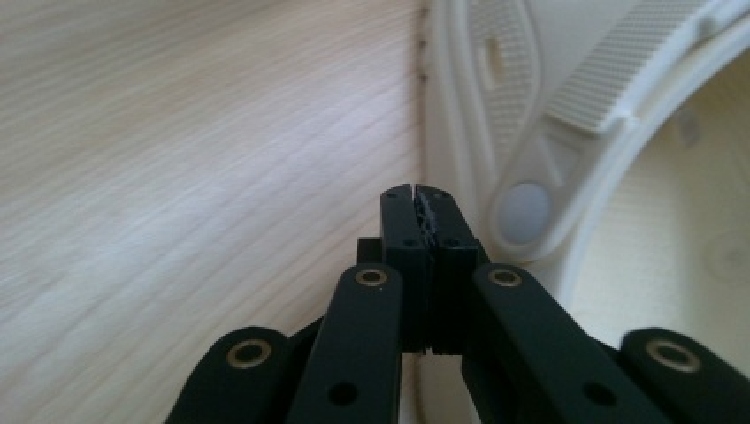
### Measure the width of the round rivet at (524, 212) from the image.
Approximately 1.3 centimeters

